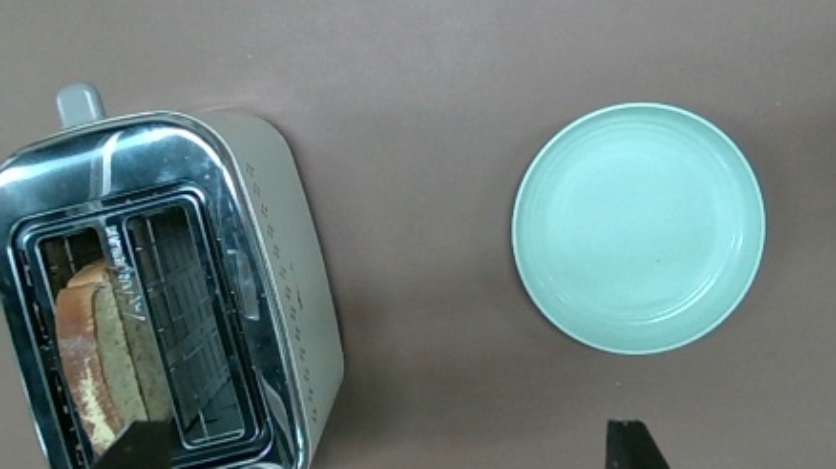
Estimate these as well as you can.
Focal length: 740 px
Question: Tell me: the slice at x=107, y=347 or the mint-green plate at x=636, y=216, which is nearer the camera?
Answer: The slice.

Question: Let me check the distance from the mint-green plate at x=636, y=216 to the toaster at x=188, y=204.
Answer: 0.348 m.

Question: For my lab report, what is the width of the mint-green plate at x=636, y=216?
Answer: 0.197 m.

